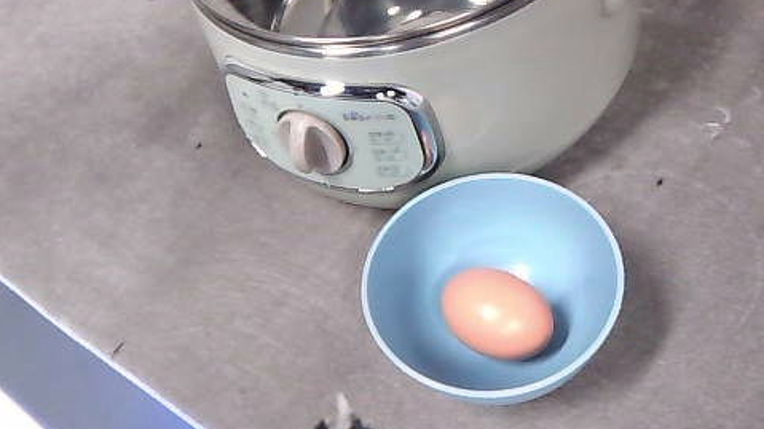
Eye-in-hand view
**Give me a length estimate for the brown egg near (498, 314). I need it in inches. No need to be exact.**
2 inches

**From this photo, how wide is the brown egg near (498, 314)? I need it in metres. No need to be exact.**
0.04 metres

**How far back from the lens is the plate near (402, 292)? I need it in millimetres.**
375 millimetres

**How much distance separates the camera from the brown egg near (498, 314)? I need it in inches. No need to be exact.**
14 inches

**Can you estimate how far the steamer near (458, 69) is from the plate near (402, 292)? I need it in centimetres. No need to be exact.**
11 centimetres

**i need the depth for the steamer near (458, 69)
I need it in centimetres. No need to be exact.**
32 centimetres

